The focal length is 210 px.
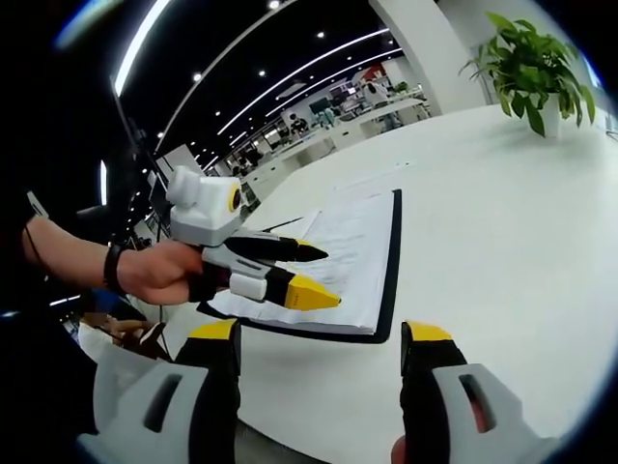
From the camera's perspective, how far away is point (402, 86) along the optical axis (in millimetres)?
4006

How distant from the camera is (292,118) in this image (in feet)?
17.414

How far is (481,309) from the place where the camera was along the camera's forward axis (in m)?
0.140

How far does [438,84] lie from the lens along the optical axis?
163.3cm

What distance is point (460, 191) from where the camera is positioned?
28.7 cm

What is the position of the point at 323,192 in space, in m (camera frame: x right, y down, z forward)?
(0.021, -0.136, 0.632)

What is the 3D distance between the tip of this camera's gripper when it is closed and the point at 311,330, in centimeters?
12.3

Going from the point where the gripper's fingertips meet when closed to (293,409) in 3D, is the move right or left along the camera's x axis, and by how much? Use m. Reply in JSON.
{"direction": "left", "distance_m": 0.028}

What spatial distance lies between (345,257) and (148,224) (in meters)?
6.226

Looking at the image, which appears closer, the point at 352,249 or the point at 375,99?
the point at 352,249

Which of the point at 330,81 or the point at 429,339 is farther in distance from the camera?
the point at 330,81

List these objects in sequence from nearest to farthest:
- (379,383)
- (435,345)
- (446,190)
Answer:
(435,345) < (379,383) < (446,190)

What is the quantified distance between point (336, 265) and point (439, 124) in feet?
2.618

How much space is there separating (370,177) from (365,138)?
1923mm

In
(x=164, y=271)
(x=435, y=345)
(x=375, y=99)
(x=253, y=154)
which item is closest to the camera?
(x=435, y=345)

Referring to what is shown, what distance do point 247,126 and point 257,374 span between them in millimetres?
6261

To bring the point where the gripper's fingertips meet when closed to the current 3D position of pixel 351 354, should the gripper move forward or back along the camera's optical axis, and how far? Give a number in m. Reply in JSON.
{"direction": "forward", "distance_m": 0.060}

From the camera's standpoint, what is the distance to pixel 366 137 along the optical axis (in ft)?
7.204

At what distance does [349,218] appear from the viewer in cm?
39.4

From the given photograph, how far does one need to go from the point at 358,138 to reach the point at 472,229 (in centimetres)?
227.9

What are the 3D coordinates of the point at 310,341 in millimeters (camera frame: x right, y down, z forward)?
(-7, 128, 225)

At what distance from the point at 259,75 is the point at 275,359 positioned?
17.197ft

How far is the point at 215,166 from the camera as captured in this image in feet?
16.454

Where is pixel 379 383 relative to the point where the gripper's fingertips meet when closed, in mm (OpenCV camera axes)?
(54, 73, 19)

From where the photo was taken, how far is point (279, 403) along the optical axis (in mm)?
167

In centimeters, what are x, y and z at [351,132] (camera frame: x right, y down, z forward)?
(42.0, -121.3, 215.7)

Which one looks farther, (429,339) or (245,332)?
(245,332)
